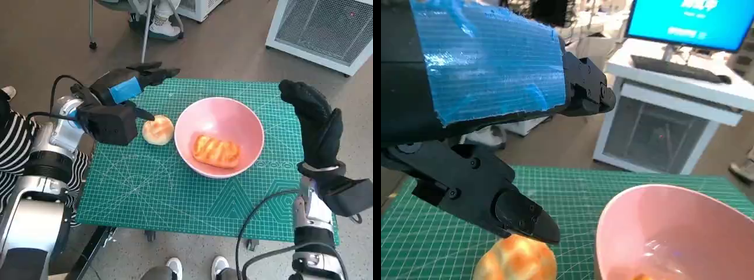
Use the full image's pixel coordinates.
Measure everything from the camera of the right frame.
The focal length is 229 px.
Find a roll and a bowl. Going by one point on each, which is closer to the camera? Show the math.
Roll: at (517, 259), depth ≈ 21.1 cm
Bowl: at (673, 228), depth ≈ 26.9 cm
Compare the depths: 21.1 < 26.9
Answer: roll
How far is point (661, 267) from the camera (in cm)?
26.2
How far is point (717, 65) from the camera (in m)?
1.227
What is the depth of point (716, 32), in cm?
92.9
